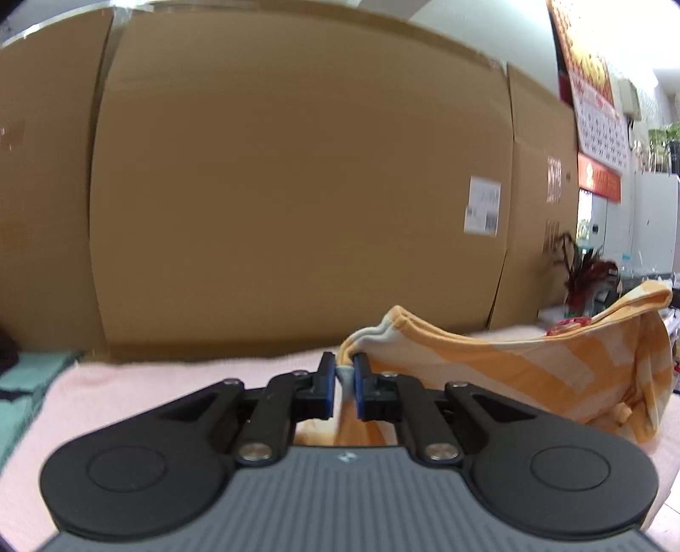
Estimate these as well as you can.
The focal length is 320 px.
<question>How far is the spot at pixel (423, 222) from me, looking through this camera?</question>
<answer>458 mm</answer>
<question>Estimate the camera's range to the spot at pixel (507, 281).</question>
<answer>561 mm</answer>
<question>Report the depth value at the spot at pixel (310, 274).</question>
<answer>423 mm</answer>
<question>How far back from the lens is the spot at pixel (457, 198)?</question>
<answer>468 mm</answer>
